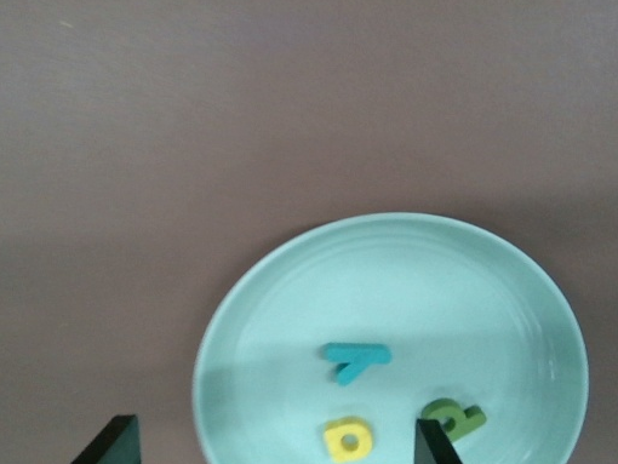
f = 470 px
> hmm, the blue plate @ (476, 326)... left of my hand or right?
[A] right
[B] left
A
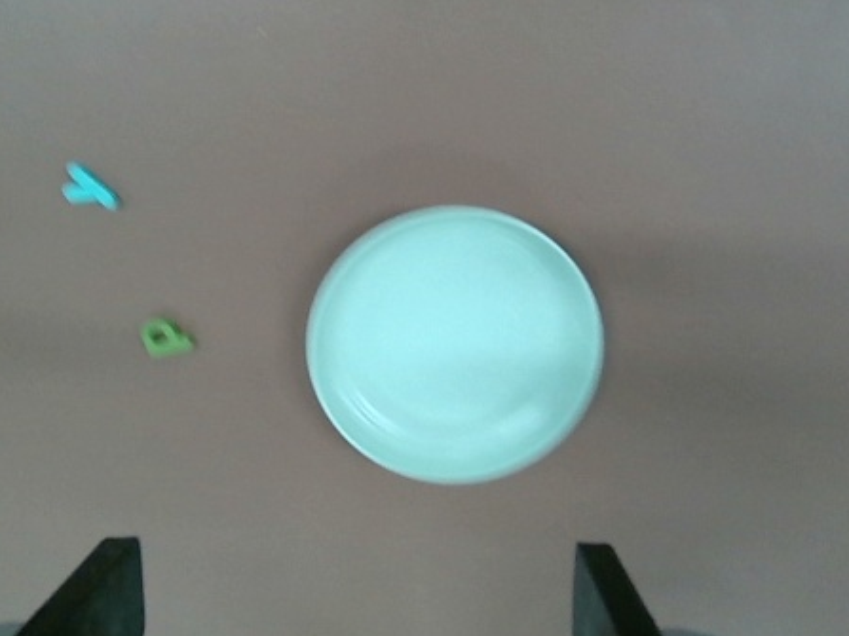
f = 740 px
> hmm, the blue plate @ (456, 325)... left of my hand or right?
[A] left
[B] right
B
